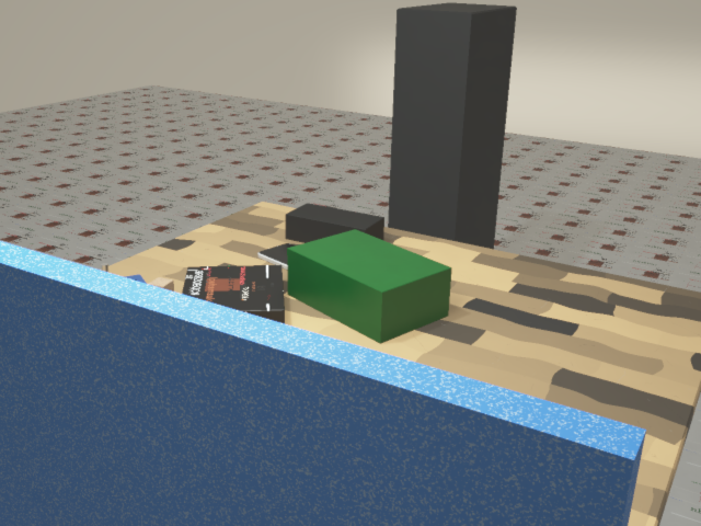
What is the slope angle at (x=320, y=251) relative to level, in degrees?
0
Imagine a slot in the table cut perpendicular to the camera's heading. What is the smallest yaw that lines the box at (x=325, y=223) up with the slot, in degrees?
28
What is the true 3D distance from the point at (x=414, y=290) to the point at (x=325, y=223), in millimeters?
319
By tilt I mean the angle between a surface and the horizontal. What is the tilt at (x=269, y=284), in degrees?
0
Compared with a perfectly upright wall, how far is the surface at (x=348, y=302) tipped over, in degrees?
0
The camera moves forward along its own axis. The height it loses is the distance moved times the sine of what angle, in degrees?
22
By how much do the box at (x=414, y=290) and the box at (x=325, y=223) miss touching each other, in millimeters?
76
